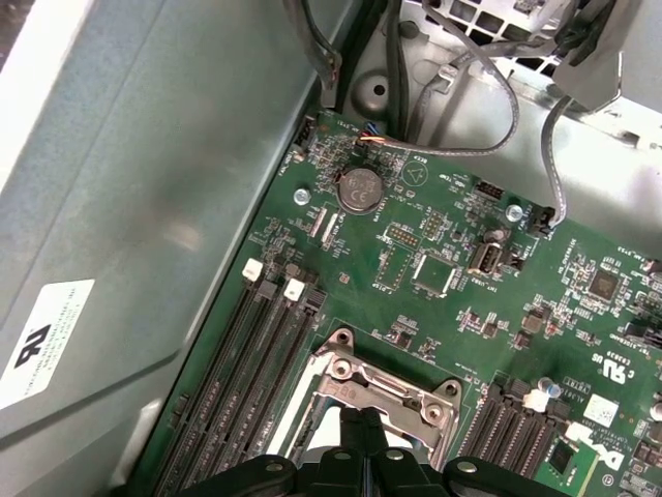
How far is the grey case wall at x=156, y=207 from me, looking through this camera? Reply in plain English.
Answer:
Its depth is about 11.1cm.
Which has the lower depth value, the point at x=635, y=292 or the point at x=46, y=410? Reply in plain English.
Answer:
The point at x=46, y=410 is closest.
By what amount is the point at x=507, y=173 deeper than the point at x=19, y=264? Reply in plain English.
Answer:
About 13.6cm further away.
how far away is the point at x=366, y=184 from the camera in this shot
Reply in plain English.
Answer:
The point at x=366, y=184 sits about 19.0cm away.
Find which of the point at x=144, y=140 and the point at x=257, y=387 lies farther from the camera. Reply in plain English.
Answer:
The point at x=257, y=387 is further.
